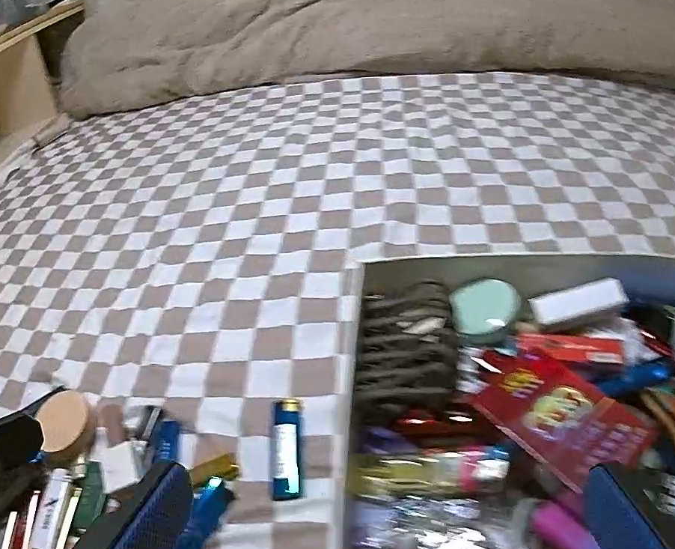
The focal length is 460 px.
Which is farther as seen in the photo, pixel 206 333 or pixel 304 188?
pixel 304 188

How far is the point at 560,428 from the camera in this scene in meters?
0.196

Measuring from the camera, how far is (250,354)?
410mm

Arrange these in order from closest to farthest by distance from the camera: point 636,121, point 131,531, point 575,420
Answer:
point 131,531 < point 575,420 < point 636,121

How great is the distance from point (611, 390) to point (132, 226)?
623 millimetres

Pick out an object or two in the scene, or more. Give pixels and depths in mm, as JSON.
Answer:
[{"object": "blue lighter", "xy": [286, 449], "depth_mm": 323}, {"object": "white container", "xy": [345, 416], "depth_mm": 224}, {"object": "checkered bedspread", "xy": [311, 191], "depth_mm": 608}, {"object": "red box", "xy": [566, 419], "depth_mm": 198}]

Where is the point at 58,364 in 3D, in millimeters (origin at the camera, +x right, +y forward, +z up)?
(-313, 440, -88)

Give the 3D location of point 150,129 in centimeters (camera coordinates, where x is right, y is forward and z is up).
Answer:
(-39.9, 89.5, 31.2)

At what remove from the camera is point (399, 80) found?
909mm

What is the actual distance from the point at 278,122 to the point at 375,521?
0.731 m

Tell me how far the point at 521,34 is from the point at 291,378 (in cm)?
84.1

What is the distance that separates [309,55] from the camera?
3.101ft

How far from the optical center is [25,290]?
54.8 centimetres

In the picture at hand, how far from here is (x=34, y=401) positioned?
394mm

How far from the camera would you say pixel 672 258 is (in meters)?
0.282

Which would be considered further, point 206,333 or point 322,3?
point 322,3

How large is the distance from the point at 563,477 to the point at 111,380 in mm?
405

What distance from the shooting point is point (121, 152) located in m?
0.829
